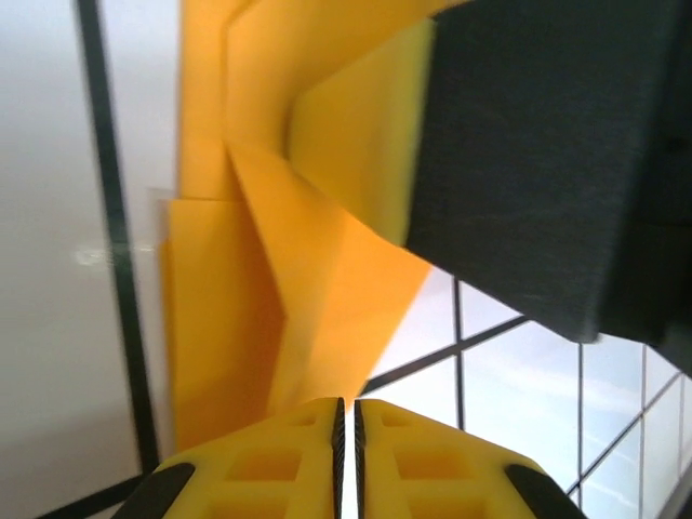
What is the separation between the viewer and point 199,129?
85 mm

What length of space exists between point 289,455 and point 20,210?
5.9 cm

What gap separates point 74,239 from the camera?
7.2 centimetres

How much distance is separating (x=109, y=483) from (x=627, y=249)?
0.100m

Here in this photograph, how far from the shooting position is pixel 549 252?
2.35 inches

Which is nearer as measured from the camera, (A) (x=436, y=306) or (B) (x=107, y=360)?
(B) (x=107, y=360)

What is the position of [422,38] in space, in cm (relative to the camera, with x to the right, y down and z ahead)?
(1.2, -3.3, 6.3)

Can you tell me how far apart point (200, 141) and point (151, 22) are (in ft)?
0.073

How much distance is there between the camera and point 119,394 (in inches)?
3.09

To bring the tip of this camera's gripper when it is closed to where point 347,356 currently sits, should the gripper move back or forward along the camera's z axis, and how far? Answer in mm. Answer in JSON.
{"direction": "forward", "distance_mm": 20}

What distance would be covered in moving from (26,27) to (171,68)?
22 mm

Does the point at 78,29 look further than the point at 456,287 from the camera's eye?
No

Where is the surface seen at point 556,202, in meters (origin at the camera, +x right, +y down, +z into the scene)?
(0.029, -0.008, 0.058)

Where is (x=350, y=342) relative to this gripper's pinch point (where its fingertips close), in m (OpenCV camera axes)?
(0.000, -0.013, 0.020)

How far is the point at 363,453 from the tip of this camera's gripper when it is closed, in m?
0.025

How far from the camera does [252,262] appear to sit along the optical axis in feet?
0.309

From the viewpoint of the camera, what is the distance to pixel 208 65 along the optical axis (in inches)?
3.35

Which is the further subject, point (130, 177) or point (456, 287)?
point (456, 287)

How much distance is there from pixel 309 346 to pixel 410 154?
0.057m

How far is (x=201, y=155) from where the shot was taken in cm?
8.6

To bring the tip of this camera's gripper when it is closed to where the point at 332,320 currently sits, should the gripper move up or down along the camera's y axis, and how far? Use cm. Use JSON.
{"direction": "up", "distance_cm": 1.9}

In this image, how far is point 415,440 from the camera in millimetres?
71

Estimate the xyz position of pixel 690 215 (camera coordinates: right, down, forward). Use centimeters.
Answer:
(5.4, -0.7, 6.6)

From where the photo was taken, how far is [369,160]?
0.072 metres

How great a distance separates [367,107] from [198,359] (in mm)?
59
